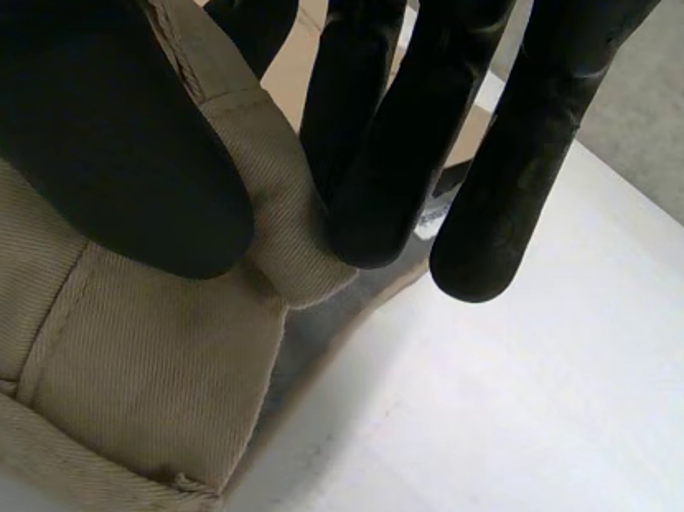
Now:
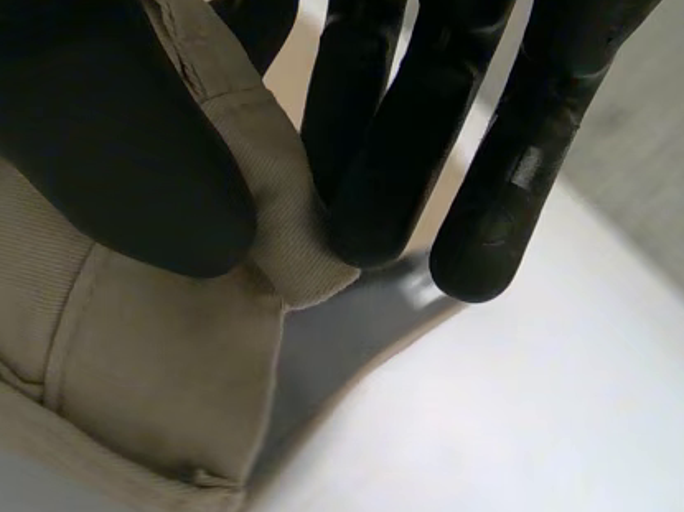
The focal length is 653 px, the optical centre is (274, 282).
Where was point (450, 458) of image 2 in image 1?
[470, 386]
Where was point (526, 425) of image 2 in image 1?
[545, 351]
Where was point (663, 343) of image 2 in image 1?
[670, 271]
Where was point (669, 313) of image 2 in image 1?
[673, 243]
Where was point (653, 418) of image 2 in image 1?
[670, 343]
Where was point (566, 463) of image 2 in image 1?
[589, 388]
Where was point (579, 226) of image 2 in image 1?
[575, 161]
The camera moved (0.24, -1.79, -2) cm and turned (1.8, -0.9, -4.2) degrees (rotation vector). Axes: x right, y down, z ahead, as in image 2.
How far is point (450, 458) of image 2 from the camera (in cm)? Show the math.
In image 1: (470, 386)
Lens distortion: small
Corrected for the turn = (470, 386) rotated by (-1.8, 0.9, 4.2) degrees = (473, 422)
Disparity in y = 422 − 458 = -36 px
Pixels from centre = 422 − 282 = 140 px
Depth = (focal length × move down − pixels from centre × move ahead) / disparity = (653 × (-1.79) − 140 × (-2)) / (-36) = (-1168.87 − (-280)) / (-36) = -888.87 / (-36) = 24.7 cm
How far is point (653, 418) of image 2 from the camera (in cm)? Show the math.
In image 1: (670, 343)
Lens distortion: small
Corrected for the turn = (670, 343) rotated by (-1.8, 0.9, 4.2) degrees = (679, 394)
Disparity in x = 679 − 653 = 26 px
Pixels from centre = 679 − 274 = 405 px
Depth = (focal length × move right − pixels from centre × move ahead) / disparity = (653 × 0.24 − 405 × (-2)) / 26 = (156.72 − (-810)) / 26 = 966.72 / 26 = 37.2 cm
